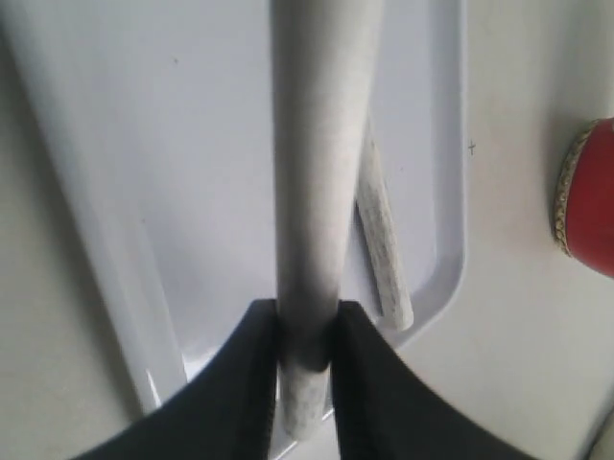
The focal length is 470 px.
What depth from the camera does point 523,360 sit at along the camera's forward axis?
0.409 m

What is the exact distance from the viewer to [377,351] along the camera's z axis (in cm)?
9.0

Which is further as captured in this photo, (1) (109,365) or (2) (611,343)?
(2) (611,343)

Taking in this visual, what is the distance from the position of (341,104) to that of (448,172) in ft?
0.685

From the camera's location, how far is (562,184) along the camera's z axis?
37.4 centimetres

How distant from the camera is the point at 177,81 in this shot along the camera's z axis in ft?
0.483

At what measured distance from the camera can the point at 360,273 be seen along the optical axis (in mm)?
229

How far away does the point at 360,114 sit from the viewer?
0.069m

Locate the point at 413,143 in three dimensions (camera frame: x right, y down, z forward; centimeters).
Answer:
(5.4, -3.3, 23.8)

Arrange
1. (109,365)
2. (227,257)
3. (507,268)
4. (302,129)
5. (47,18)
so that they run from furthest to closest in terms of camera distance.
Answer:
1. (507,268)
2. (227,257)
3. (109,365)
4. (47,18)
5. (302,129)

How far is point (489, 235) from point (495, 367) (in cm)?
11.8

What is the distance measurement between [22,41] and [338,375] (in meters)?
0.110

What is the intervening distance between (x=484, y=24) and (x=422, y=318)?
0.168 m

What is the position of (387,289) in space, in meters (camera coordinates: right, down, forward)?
(0.041, 0.041, 0.238)

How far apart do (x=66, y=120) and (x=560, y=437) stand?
612 millimetres

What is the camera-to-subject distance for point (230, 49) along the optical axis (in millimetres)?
158

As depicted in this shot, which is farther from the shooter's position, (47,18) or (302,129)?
(47,18)

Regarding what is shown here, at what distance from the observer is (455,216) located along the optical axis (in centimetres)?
27.0

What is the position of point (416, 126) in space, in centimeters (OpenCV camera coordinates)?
(5.6, -4.1, 23.8)

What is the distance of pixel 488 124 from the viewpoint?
0.949ft

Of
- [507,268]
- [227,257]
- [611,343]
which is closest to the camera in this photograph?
[227,257]

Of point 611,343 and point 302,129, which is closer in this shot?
point 302,129

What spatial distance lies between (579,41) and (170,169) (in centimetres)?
34.3
